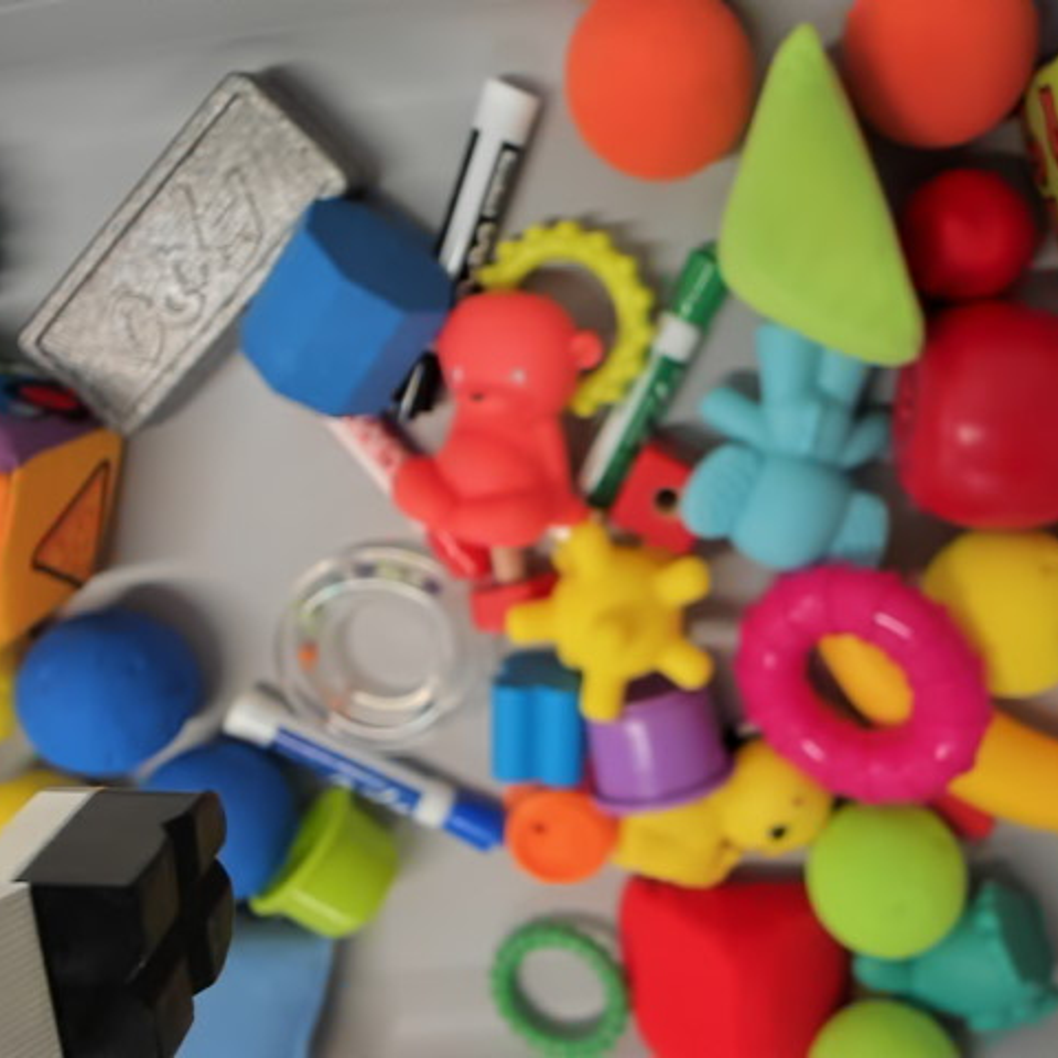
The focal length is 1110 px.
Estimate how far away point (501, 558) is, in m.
0.427
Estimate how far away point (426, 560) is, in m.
0.439
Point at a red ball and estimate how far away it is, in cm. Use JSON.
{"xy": [1017, 402], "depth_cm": 34.8}
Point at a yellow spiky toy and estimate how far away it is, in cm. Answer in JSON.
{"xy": [611, 618], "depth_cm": 39.1}
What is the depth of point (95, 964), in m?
0.091
